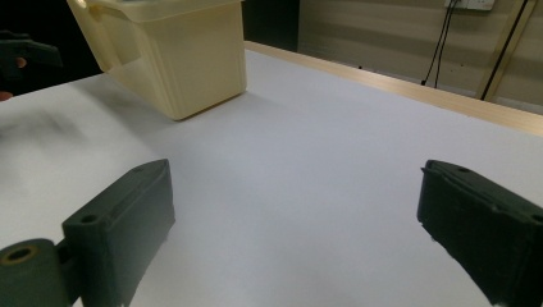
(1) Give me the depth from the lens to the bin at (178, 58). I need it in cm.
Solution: 33.9cm
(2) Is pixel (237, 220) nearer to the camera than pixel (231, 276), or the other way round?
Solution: pixel (231, 276)
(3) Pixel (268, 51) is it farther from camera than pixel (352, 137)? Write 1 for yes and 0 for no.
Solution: 1
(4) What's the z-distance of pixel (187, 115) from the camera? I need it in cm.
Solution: 38.8cm
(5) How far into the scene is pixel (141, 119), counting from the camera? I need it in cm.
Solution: 40.2cm
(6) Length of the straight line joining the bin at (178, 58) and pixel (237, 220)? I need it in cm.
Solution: 21.7cm
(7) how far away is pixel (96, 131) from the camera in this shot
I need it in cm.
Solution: 38.4cm
